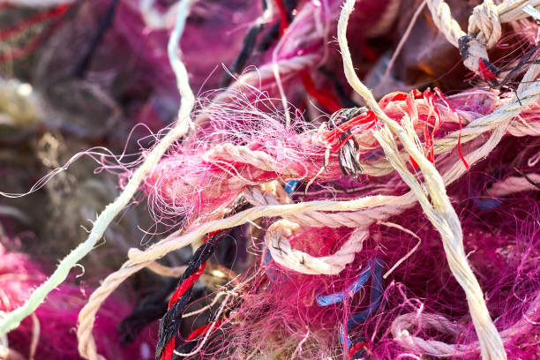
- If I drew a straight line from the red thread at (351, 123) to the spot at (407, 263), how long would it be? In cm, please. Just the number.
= 6.7
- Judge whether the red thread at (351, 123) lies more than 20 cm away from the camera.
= Yep.
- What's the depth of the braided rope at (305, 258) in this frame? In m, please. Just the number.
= 0.291
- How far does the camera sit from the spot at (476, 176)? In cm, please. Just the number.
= 33.7
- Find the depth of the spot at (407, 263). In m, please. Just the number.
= 0.323
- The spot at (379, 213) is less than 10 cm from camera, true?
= Nope.
